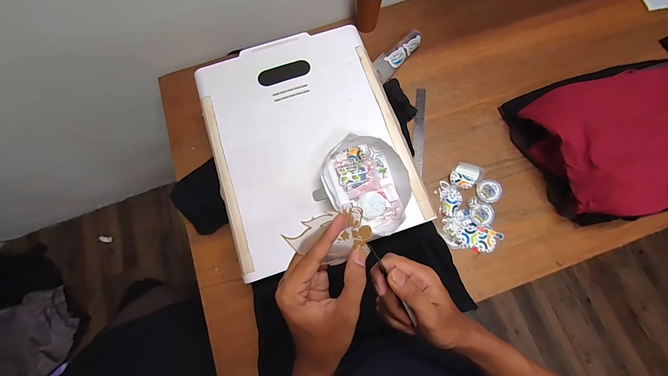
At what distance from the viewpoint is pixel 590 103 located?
2.276 ft

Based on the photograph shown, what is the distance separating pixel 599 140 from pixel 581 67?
0.306 metres

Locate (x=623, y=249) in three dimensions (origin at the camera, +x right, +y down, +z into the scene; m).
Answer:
(1.449, 0.309, 1.442)

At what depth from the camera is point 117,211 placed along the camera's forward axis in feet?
5.255

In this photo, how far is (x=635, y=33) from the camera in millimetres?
853

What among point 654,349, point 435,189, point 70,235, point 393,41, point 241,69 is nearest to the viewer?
point 241,69

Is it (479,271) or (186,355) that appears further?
(186,355)

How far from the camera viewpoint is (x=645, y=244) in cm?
143.9

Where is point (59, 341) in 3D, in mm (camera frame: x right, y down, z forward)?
(-1367, 764, 1436)

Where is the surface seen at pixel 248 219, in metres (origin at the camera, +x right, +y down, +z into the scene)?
(-0.172, 0.064, 0.583)

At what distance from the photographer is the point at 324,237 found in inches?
10.84

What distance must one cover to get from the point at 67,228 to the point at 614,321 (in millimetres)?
2879

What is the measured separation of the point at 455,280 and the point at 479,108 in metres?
0.482

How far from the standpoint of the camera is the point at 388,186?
1.914 feet

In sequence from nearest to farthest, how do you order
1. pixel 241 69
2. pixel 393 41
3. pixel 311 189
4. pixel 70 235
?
pixel 311 189, pixel 241 69, pixel 393 41, pixel 70 235

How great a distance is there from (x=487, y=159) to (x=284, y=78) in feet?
1.869

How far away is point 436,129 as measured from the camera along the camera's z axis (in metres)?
0.791

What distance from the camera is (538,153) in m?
0.729

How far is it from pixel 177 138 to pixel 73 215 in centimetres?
145.1

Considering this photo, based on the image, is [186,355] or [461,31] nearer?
[461,31]

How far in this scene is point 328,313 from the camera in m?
0.270

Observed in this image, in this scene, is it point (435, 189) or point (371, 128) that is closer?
point (371, 128)

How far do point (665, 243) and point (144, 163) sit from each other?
8.997 feet
